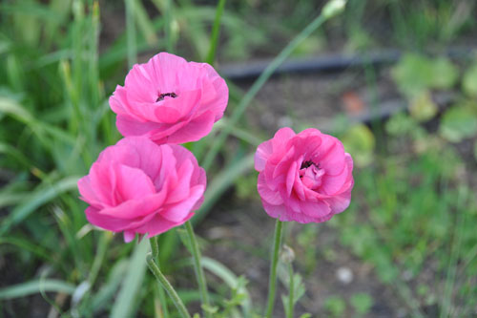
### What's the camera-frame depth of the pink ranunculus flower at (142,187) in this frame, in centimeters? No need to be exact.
39 centimeters from the camera.

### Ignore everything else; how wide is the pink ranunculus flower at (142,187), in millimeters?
Just about 68 millimeters.

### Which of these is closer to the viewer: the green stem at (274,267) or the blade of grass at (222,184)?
the green stem

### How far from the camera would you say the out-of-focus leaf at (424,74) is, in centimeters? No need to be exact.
It's about 84 centimeters away.

